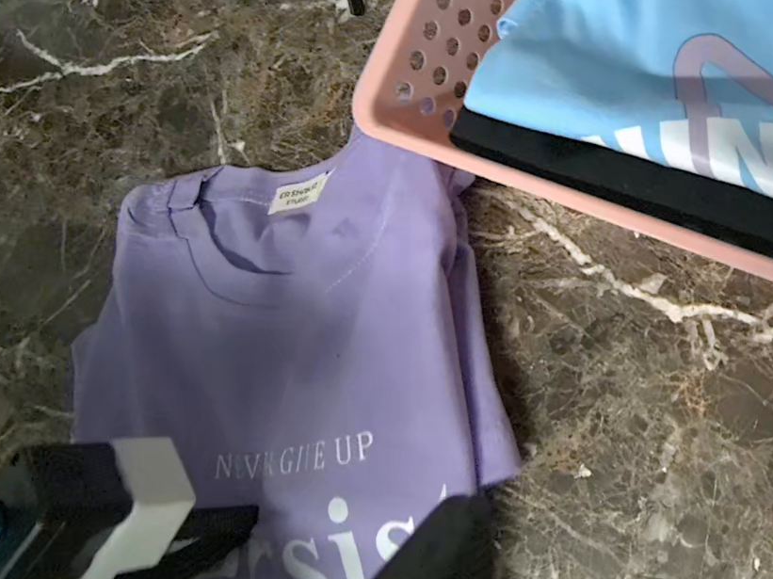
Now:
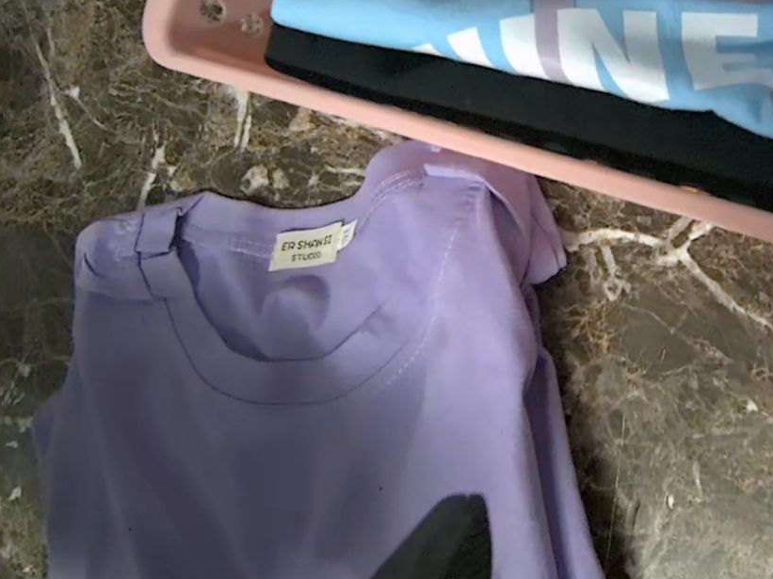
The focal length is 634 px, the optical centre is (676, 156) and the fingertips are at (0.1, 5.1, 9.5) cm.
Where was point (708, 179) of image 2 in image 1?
out of view
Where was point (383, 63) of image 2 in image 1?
[553, 148]
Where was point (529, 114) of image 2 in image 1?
[676, 199]
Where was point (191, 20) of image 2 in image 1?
[389, 99]
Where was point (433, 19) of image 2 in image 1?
[603, 116]
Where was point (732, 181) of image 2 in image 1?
out of view
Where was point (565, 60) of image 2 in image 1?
[713, 159]
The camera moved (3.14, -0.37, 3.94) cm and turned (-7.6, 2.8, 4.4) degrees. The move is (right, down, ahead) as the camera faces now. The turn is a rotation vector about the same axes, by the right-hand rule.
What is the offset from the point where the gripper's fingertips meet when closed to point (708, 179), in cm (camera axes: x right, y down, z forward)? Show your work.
Match in image 1: out of view, so can't triangulate
Depth: about 16.8 cm
Right of the camera = (x - centre x) * depth / focal length = (708 - 676) * 16.8 / 634 = 0.8 cm
Down from the camera = (y - centre y) * depth / focal length = (179 - 156) * 16.8 / 634 = 0.6 cm
From the fingertips = (right, down, depth) - fingertips = (0.8, 0.6, 16.8) - (0.1, 5.1, 9.5) = (0.7, -4.5, 7.3) cm
If I closed now, would that point be between the fingertips? no
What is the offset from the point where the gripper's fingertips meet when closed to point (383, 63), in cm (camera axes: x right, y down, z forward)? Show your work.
Match in image 1: (553, 148)
Lens distortion: small
Without the rotation = (553, 148) rotated by (7.6, -2.8, -4.4) degrees = (516, 74)
Parallax in x = 516 - 383 = 133 px
Pixels from centre = 516 - 676 = -160 px
Depth = (focal length * move right - pixels from centre * move ahead) / parallax = (634 * 3.14 - (-160) * 3.94) / 133 = (1990.76 - (-630.4)) / 133 = 2621.16 / 133 = 19.7 cm
Right of the camera: about -9.1 cm
Down from the camera: about -2.7 cm
From the fingertips = (right, down, depth) - fingertips = (-9.1, -2.7, 19.7) - (0.1, 5.1, 9.5) = (-9.2, -7.8, 10.2) cm
If I closed now, would that point be between the fingertips? no
